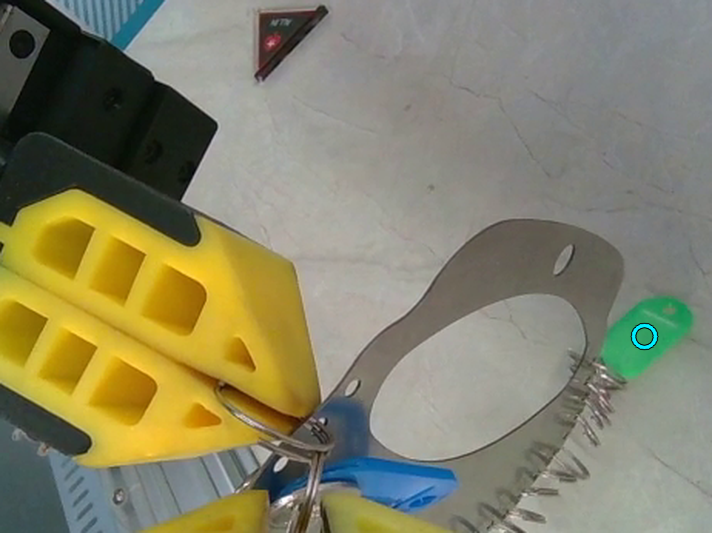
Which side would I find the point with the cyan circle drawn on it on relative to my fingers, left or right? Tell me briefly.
Right, that's it.
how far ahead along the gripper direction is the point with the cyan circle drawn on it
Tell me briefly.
15.2 cm or so.
